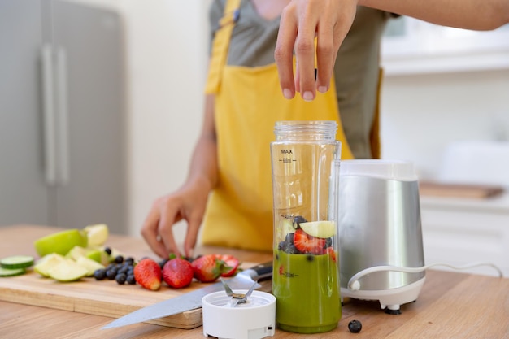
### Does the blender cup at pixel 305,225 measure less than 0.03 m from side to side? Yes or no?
no

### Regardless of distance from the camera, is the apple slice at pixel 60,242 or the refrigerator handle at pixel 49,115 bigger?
the refrigerator handle

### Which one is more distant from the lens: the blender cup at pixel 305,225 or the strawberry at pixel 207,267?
the strawberry

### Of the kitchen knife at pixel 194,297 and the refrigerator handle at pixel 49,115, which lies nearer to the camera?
the kitchen knife

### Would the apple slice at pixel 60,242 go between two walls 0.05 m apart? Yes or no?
yes

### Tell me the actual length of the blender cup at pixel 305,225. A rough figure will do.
0.2 m

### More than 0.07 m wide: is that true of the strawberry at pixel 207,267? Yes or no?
no

